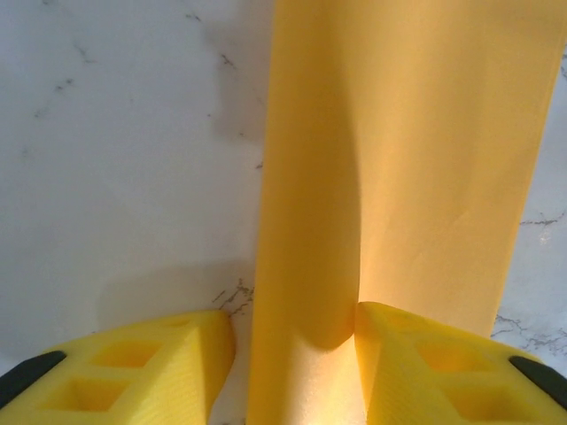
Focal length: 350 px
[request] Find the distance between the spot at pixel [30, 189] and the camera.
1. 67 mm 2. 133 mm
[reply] 1. 67 mm
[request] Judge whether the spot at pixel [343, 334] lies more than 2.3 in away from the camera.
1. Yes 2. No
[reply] 1. Yes
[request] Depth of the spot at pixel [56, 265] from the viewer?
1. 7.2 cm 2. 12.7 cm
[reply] 1. 7.2 cm
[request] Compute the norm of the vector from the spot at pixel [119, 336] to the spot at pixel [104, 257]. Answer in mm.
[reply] 17 mm.
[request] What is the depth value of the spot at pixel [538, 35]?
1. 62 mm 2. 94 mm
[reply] 2. 94 mm
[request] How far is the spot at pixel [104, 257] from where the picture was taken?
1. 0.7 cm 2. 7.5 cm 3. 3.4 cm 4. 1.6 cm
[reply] 2. 7.5 cm
